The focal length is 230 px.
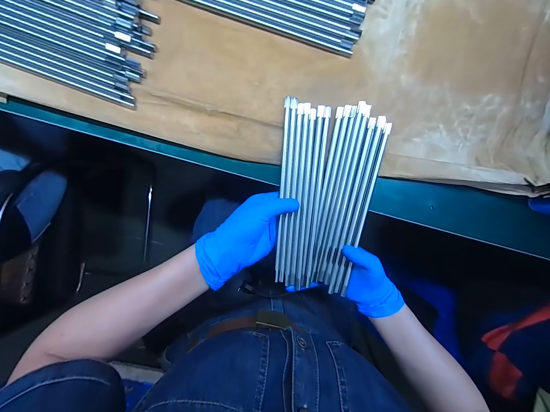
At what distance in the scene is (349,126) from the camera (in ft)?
0.968

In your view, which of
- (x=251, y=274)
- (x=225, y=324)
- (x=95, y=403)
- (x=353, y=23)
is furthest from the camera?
(x=251, y=274)

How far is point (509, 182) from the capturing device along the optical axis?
0.291 meters

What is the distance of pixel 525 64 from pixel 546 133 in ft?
0.317

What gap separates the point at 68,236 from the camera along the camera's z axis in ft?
2.121

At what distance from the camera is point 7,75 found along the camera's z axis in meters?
0.268

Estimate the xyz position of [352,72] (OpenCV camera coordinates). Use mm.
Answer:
(99, -171, 299)

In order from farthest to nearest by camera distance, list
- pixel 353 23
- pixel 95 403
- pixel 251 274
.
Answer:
pixel 251 274, pixel 353 23, pixel 95 403

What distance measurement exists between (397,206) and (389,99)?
141mm

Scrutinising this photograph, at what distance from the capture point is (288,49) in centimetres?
29.4

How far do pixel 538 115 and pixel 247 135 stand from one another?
391mm

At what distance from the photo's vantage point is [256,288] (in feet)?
1.263

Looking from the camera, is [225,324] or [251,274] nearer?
[225,324]

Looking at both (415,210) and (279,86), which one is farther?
(415,210)

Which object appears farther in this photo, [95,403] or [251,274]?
[251,274]

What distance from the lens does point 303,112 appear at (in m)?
0.296

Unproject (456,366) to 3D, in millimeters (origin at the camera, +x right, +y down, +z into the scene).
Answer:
(255, 226, 331)

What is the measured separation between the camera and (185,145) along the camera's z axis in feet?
0.954

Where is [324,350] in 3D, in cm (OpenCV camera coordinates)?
(5.4, 15.9, 25.8)

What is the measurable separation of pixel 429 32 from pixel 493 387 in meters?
0.724

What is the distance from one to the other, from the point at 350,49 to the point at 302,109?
0.095 metres

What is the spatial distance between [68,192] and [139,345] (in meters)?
0.445

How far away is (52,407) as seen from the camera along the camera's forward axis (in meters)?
0.188
